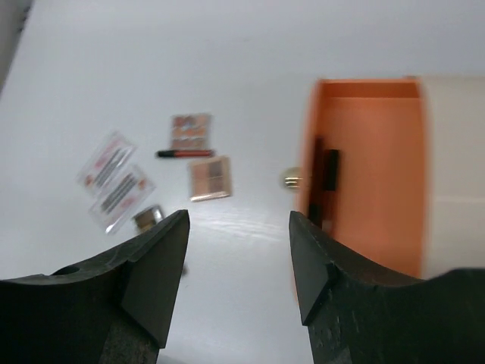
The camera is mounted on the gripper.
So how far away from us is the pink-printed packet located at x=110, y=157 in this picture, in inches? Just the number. 22.1
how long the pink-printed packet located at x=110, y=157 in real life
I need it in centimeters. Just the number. 12.2
